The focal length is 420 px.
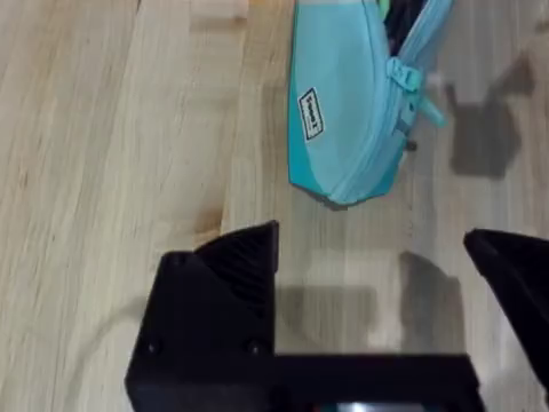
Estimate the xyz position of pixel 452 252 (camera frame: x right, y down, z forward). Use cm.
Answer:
(13.2, 3.4, 30.6)

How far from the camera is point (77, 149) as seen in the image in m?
0.32

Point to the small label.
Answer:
[310,112]

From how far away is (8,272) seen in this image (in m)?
0.29

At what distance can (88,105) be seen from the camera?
330 millimetres

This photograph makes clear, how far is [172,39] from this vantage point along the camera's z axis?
1.145 feet

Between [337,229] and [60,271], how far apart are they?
0.20 m

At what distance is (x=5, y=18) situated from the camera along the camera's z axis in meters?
0.35

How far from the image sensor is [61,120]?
1.070 feet

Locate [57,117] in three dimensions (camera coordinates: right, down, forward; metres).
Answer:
(-0.168, -0.069, 0.327)

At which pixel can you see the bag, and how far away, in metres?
(347,115), 0.258 metres

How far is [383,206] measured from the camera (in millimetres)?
314

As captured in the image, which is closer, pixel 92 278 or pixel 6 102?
pixel 92 278

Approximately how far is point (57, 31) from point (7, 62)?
47 mm

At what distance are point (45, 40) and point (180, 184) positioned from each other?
0.558 ft

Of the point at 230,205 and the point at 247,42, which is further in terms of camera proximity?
the point at 247,42

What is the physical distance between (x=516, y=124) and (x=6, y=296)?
40.5cm

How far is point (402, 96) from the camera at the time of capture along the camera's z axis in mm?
242
